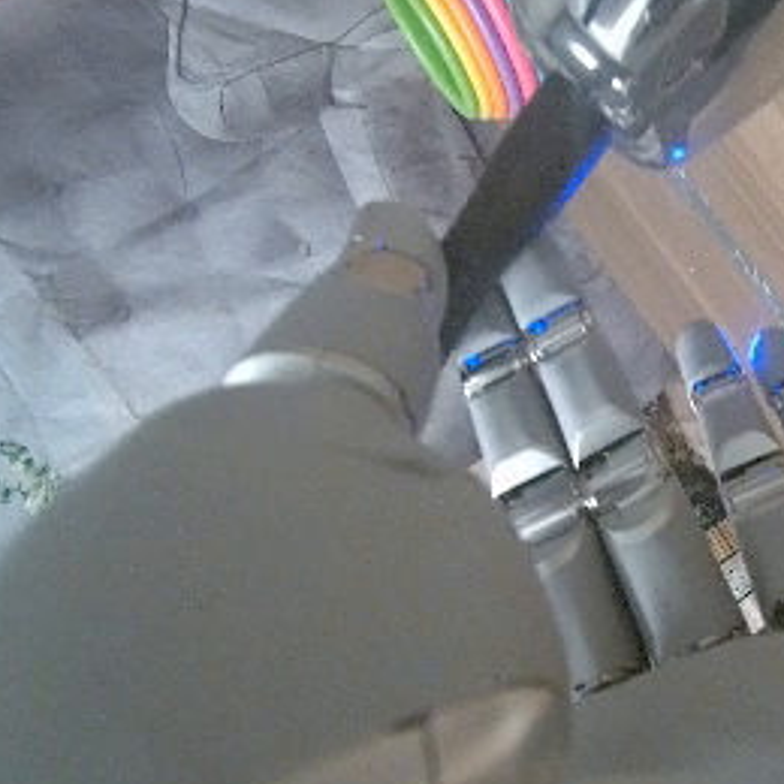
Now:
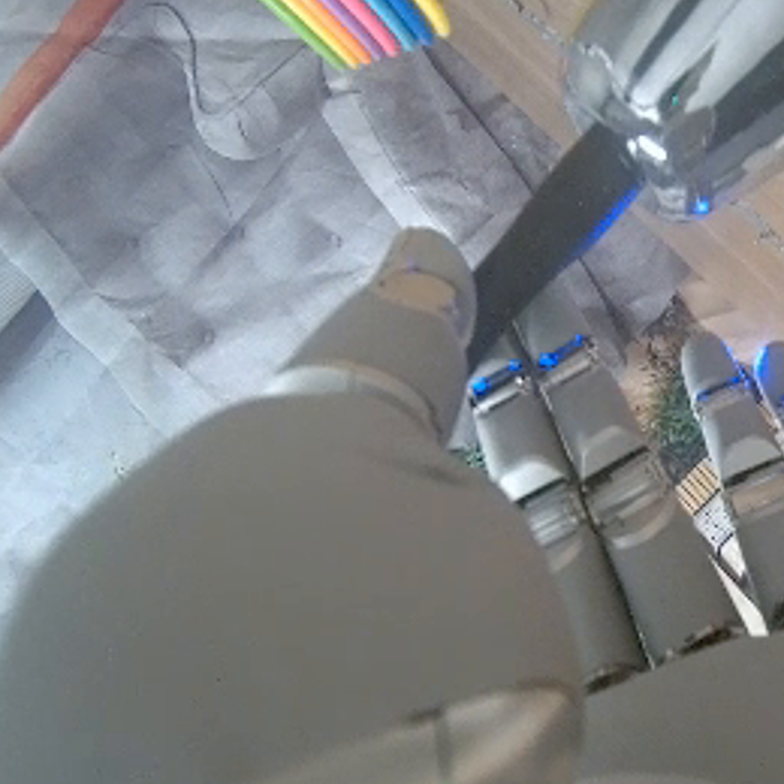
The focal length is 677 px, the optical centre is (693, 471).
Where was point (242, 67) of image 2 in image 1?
[238, 48]
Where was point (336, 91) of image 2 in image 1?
[340, 102]
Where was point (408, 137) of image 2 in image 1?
[410, 167]
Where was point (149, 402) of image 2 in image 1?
[23, 369]
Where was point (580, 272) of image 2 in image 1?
hidden
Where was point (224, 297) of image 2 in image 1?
[154, 275]
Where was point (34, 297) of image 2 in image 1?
out of view
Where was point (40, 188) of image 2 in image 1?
out of view
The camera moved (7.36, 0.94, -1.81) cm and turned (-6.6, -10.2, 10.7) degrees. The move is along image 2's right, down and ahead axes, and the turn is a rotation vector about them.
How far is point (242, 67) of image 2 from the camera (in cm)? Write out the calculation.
Same point in image 1: (238, 48)
Lens distortion: small, but non-square pixels can throw off triangulation
Depth ≈ 65.5 cm
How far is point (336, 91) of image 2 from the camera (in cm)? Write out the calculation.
Same point in image 1: (340, 102)
Lens distortion: small, but non-square pixels can throw off triangulation
Depth ≈ 63.8 cm
